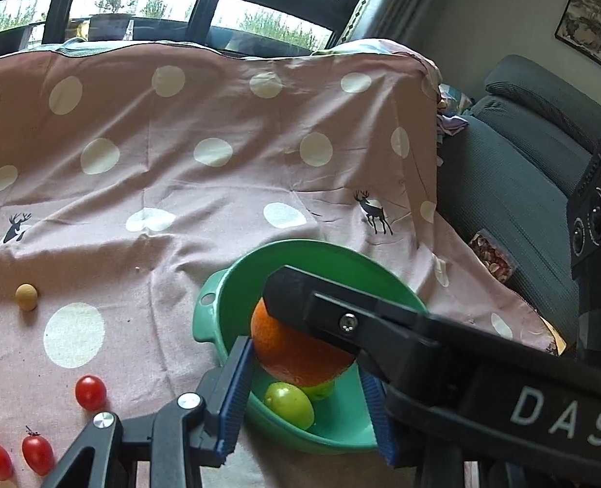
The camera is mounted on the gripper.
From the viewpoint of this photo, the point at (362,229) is 50 cm away.
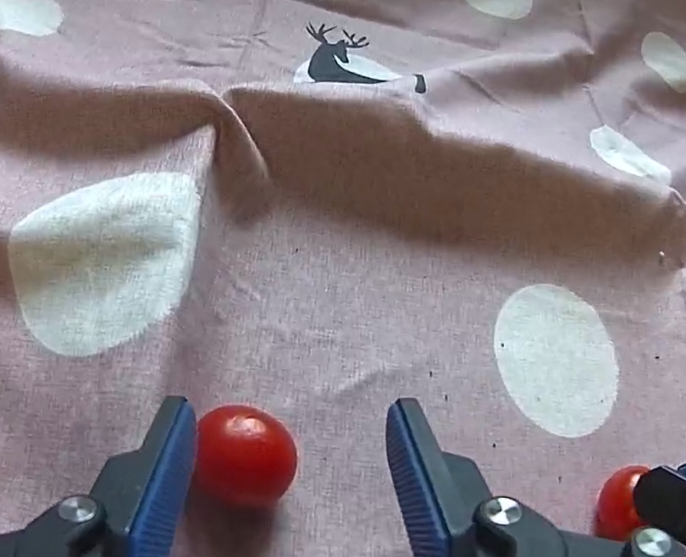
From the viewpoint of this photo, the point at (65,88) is 17 cm away.
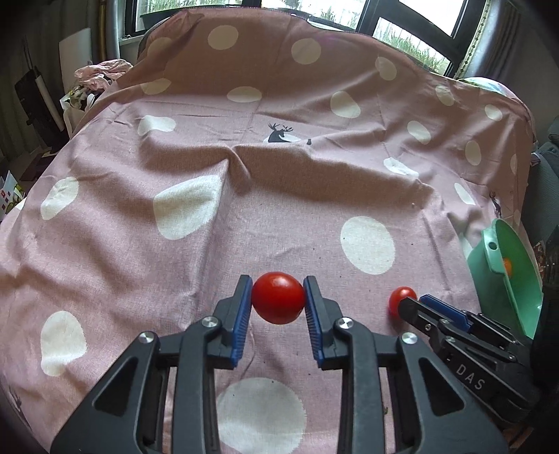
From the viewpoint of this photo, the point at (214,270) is 15 cm away.
